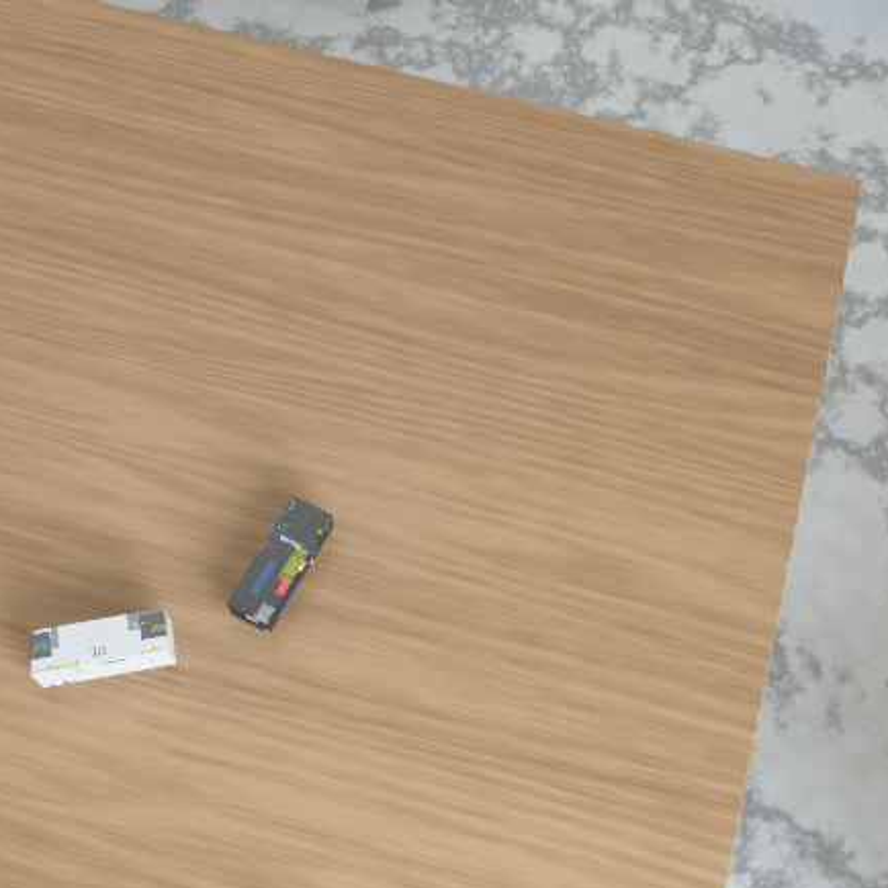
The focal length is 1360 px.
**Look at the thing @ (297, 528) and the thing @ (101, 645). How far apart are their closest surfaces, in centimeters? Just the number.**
5.0

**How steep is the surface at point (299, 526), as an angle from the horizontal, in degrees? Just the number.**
0

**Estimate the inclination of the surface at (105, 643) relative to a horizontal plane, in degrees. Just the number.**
0

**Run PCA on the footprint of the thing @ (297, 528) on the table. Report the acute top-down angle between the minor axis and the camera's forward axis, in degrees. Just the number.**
63

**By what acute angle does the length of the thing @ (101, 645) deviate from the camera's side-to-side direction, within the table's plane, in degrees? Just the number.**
11

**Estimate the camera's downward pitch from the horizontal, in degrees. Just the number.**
64

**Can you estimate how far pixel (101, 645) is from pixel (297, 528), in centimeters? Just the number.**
18.7

